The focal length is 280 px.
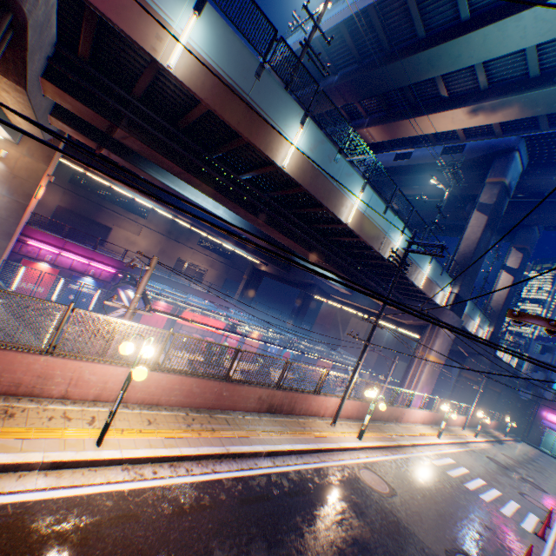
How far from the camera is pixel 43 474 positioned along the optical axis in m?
4.96

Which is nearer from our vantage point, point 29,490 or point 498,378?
point 29,490

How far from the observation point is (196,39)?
8727mm

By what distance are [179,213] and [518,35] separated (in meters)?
28.0

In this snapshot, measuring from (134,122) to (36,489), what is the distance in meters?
11.9

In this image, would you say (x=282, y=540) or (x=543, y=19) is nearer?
(x=282, y=540)

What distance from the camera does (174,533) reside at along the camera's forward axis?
499 cm

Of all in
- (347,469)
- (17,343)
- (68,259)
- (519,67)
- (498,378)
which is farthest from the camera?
(498,378)

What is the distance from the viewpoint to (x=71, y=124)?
14.1 metres

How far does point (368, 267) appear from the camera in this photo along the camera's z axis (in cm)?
2131

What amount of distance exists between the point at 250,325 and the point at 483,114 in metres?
24.8

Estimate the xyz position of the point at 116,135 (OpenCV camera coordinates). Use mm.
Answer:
(-6893, -6113, 11891)

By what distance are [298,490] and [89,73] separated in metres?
15.1

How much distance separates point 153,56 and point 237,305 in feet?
98.7

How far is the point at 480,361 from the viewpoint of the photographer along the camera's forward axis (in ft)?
107

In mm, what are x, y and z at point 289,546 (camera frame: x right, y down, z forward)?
(245, 5592, 5801)

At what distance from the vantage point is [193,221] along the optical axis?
2994 cm

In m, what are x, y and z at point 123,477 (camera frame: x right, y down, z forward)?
(-3.13, 4.05, 5.64)

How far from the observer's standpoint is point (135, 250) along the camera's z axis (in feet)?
153

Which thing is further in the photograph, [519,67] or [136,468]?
[519,67]

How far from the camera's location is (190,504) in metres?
5.73

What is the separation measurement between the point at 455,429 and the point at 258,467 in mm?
25043

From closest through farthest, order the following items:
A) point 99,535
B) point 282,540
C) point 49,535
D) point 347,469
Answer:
point 49,535, point 99,535, point 282,540, point 347,469
